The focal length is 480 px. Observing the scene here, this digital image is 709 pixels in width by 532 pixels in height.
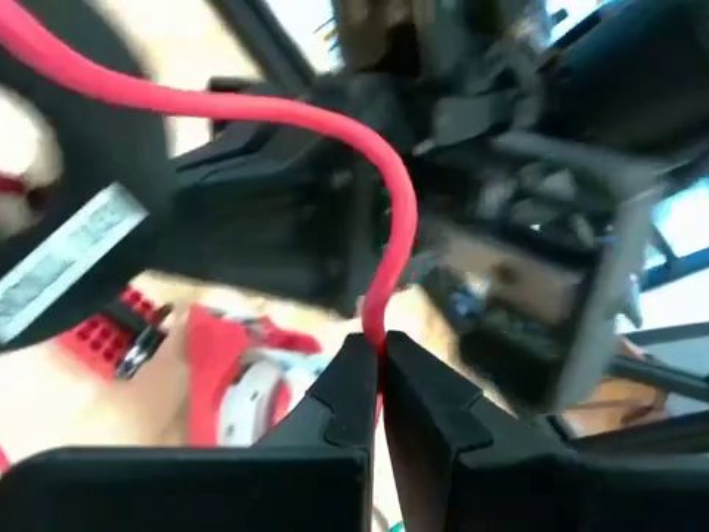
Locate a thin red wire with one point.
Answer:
(287, 110)

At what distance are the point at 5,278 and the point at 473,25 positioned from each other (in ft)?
0.419

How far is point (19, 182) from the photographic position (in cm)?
7.7

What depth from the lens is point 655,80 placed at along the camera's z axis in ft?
0.490

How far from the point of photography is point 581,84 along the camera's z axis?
16.6cm

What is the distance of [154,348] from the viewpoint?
0.238 metres

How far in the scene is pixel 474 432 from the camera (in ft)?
0.202

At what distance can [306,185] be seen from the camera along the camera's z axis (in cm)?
12.6

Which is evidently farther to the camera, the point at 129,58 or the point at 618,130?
the point at 618,130

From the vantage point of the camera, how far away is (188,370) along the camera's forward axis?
0.908 feet

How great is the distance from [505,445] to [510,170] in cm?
7.0

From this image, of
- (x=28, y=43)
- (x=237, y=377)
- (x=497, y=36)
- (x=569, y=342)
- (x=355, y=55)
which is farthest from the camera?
(x=237, y=377)

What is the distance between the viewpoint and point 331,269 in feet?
0.441

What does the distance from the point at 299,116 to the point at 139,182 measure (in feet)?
0.103

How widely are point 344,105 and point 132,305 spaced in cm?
17.8

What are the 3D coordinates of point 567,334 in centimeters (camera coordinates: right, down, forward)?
(4.3, 1.4, 9.9)

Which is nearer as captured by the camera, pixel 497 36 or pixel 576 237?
pixel 576 237

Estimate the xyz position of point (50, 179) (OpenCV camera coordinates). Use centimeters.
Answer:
(-5.1, -1.4, 7.6)
